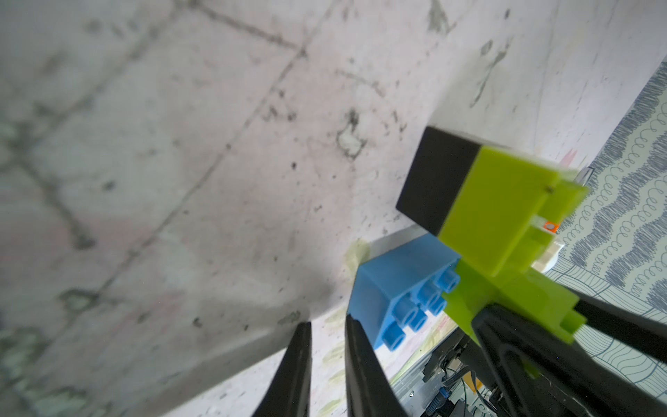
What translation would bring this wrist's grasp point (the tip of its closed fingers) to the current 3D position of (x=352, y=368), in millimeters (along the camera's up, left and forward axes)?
(2, -7, -22)

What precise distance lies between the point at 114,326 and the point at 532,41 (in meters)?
0.163

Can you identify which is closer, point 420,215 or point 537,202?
point 537,202

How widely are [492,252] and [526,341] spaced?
46 mm

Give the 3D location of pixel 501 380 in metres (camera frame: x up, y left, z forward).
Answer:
(-0.069, -0.073, 0.098)

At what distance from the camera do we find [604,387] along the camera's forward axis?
0.068 metres

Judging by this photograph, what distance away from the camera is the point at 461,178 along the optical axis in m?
0.073

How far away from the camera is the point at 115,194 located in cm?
3.9

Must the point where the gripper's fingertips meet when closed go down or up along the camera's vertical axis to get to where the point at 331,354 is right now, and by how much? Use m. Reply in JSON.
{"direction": "down", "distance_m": 0.024}

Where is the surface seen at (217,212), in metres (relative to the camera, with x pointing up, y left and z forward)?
(-0.002, 0.024, 0.051)

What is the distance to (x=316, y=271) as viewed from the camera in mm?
83

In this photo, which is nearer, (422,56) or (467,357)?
(422,56)

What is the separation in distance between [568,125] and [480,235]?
0.209 m

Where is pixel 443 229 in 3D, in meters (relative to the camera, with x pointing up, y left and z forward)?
(-0.008, -0.039, 0.079)

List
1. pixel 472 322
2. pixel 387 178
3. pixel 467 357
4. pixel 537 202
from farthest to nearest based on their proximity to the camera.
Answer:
pixel 467 357, pixel 472 322, pixel 387 178, pixel 537 202

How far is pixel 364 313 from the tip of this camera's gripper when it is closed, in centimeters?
1.7

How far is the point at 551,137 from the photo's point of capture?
17.8 cm

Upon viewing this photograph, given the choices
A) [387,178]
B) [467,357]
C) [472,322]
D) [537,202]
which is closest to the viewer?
[537,202]

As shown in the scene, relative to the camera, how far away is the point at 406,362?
0.817 ft

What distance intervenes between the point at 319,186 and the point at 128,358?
0.060 meters

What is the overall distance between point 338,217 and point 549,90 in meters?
0.150

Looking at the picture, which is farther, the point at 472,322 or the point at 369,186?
the point at 472,322

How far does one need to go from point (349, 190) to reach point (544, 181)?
0.163ft

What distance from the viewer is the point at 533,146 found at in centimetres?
16.3

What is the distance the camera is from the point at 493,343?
0.321 ft

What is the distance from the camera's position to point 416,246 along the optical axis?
112 millimetres

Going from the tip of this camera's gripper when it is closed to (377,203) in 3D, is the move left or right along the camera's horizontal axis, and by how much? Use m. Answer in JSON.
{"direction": "right", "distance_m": 0.018}
